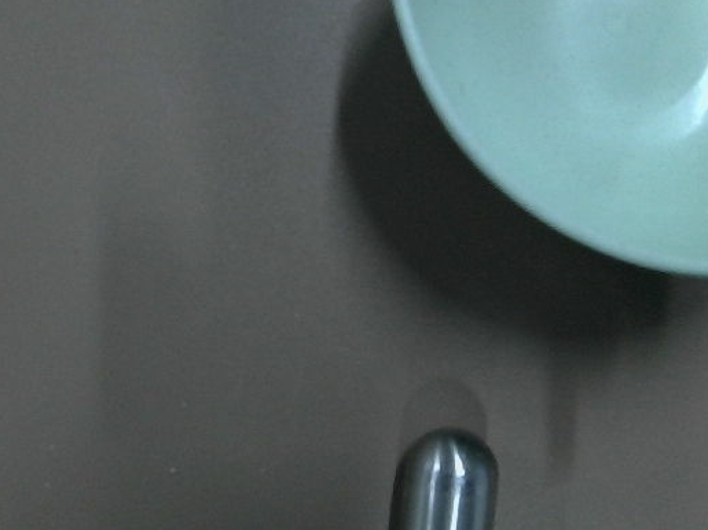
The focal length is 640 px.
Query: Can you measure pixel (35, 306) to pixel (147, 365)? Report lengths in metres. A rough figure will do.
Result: roughly 0.04 m
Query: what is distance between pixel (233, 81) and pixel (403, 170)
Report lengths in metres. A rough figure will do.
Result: roughly 0.05 m
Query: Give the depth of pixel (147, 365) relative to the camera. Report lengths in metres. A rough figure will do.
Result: roughly 0.18 m
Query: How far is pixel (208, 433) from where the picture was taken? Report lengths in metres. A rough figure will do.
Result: roughly 0.18 m
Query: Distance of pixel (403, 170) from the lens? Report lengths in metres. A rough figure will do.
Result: roughly 0.18 m
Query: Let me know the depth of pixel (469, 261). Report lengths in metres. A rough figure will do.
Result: roughly 0.18 m
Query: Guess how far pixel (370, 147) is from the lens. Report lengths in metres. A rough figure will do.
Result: roughly 0.18 m
